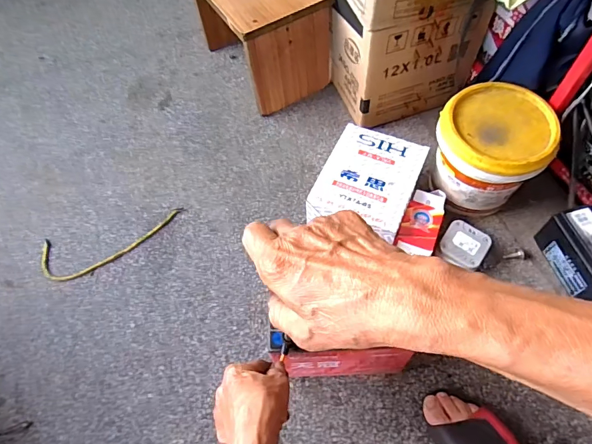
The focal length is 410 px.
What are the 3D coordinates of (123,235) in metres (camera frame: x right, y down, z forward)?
(-0.326, 0.026, 0.768)

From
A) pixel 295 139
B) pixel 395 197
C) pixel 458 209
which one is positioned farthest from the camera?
pixel 295 139

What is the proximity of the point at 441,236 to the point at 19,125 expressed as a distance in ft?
3.114

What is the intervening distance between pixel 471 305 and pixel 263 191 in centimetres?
63.3

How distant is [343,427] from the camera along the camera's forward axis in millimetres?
591

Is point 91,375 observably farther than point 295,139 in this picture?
No

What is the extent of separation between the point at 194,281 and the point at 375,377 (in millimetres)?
336

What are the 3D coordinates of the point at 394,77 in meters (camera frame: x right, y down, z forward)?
(0.183, -0.270, 0.759)

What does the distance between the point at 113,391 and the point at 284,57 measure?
26.24 inches

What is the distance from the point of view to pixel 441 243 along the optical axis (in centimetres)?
67.6

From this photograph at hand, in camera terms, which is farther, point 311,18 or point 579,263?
point 311,18

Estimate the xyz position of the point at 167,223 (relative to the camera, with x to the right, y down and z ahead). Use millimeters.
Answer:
(-245, 3, 773)

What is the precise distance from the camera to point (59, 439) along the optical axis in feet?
1.974

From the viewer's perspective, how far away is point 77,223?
0.785 meters

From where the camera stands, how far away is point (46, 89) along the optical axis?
991mm

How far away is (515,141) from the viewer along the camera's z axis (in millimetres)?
623

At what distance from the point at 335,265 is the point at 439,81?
698mm

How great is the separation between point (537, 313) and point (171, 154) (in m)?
0.794

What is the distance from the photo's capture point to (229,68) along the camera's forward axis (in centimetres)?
98.3

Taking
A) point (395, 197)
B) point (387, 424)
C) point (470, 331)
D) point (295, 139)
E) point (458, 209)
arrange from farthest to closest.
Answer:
point (295, 139)
point (458, 209)
point (395, 197)
point (387, 424)
point (470, 331)

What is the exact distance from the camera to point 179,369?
0.641m

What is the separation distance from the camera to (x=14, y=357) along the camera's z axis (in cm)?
66.9

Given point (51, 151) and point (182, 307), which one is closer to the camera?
point (182, 307)
